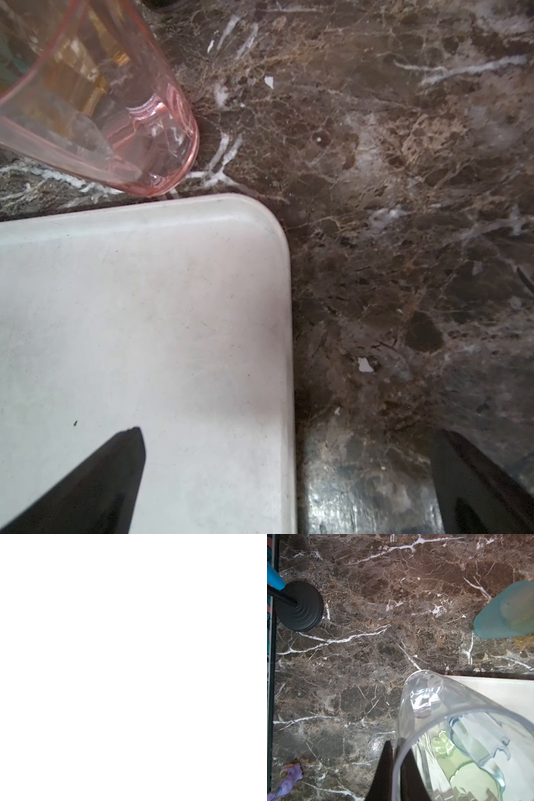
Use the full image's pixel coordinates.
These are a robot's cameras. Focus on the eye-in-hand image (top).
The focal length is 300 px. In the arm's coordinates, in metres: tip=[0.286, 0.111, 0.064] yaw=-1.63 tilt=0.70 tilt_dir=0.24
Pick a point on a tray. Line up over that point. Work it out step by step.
Tray: at (93, 287)
Going straight down, the gripper lands at: (312, 408)
Error right in the image ≈ -0.133 m
Error up in the image ≈ 0.059 m
Image right, in the arm's axes = (cos(yaw), sin(yaw)) = (cos(-1.63), sin(-1.63)) = (-0.059, -0.998)
Image up, in the arm's axes = (-sin(yaw), cos(yaw)) = (0.998, -0.059)
Move = error right × image right + error up × image up = -0.133 × (-0.059, -0.998) + 0.059 × (0.998, -0.059) = (0.067, 0.129) m
Goal = tip + move = (0.286, 0.111) + (0.067, 0.129) = (0.353, 0.240) m
Length of the move = √(0.067² + 0.129²) = 0.145 m
Already lined up (within 0.02 m)? 0.145 ≥ 0.02, so no
